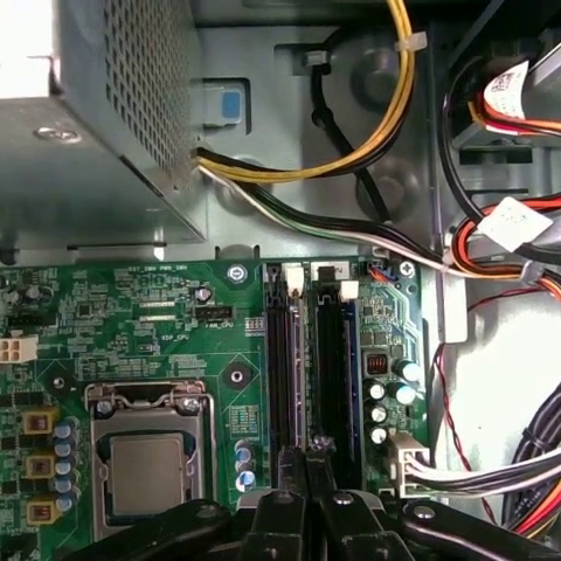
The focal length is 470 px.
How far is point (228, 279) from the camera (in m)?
0.20
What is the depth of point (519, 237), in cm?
13.2
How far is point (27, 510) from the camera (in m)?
0.19
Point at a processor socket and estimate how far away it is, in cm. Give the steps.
Position in the image: (145, 468)
Endpoints: (91, 462), (214, 454)
Size in the image = sqrt((214 - 91)^2 + (462 - 454)^2) = 123 px
Actual size: about 5.0 cm
Distance from the camera = focal length * actual size / size in the image = 470 * 5.0 / 123 = 19.1 cm
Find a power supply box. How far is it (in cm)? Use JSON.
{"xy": [19, 142], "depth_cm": 7.1}
